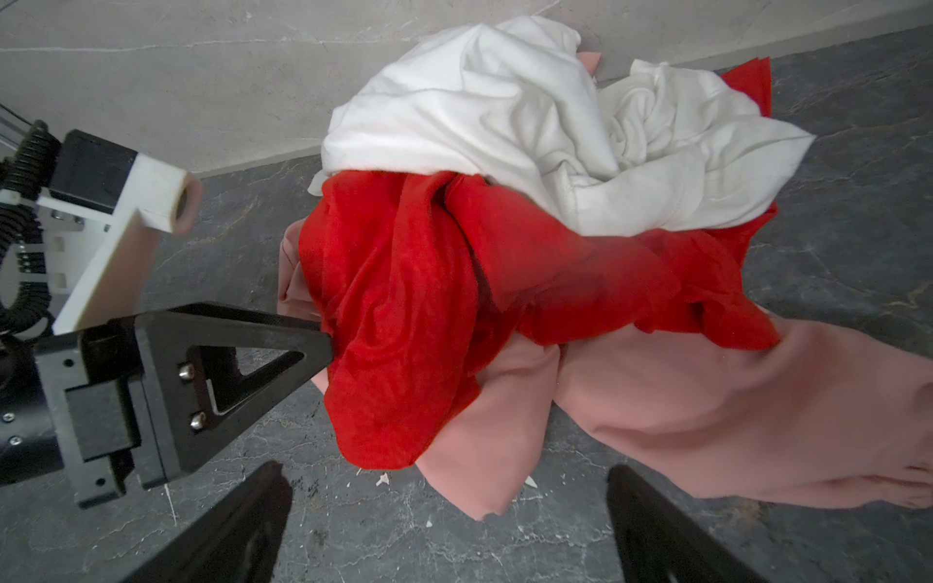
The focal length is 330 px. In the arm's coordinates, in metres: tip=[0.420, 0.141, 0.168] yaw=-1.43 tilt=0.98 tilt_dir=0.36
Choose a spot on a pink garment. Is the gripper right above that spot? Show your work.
Pink garment: pixel (802, 423)
Going straight down, the gripper lands at: (502, 474)
Offset right in the picture: about 0.144 m
Offset up in the picture: about 0.019 m
Picture right, in the arm's axes = (cos(yaw), sin(yaw)) = (cos(-1.43), sin(-1.43)) = (0.140, -0.990)
Picture up, in the arm's axes = (-sin(yaw), cos(yaw)) = (0.990, 0.140)
Move = offset right * picture right + offset up * picture up = 0.144 * (0.140, -0.990) + 0.019 * (0.990, 0.140) = (0.039, -0.140) m
Target = tip + move = (0.420, 0.141) + (0.039, -0.140) = (0.459, 0.001) m
Distance to move = sqrt(0.039^2 + (-0.140)^2) = 0.145 m
Lined up (within 0.02 m)? 0.145 >= 0.02, so no
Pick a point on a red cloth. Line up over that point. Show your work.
Red cloth: pixel (439, 264)
Going straight down, the gripper lands at: (502, 474)
Offset right in the picture: about -0.013 m
Offset up in the picture: about 0.088 m
Picture right, in the arm's axes = (cos(yaw), sin(yaw)) = (cos(-1.43), sin(-1.43)) = (0.140, -0.990)
Picture up, in the arm's axes = (-sin(yaw), cos(yaw)) = (0.990, 0.140)
Move = offset right * picture right + offset up * picture up = -0.013 * (0.140, -0.990) + 0.088 * (0.990, 0.140) = (0.085, 0.025) m
Target = tip + move = (0.420, 0.141) + (0.085, 0.025) = (0.505, 0.166) m
Distance to move = sqrt(0.085^2 + 0.025^2) = 0.089 m
Already lined up (within 0.02 m)? 0.089 >= 0.02, so no
